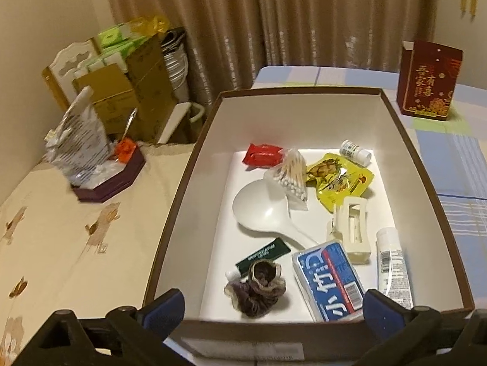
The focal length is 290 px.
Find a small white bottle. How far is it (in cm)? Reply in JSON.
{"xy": [355, 152], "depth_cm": 43.8}
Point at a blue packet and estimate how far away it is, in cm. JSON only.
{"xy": [328, 282], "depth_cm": 28.7}
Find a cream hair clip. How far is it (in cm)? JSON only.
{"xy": [353, 227], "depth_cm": 35.0}
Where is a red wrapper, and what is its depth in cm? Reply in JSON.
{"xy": [264, 154], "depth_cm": 44.8}
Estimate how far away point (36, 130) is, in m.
1.104
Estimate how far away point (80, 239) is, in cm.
79.0
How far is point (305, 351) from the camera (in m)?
0.236
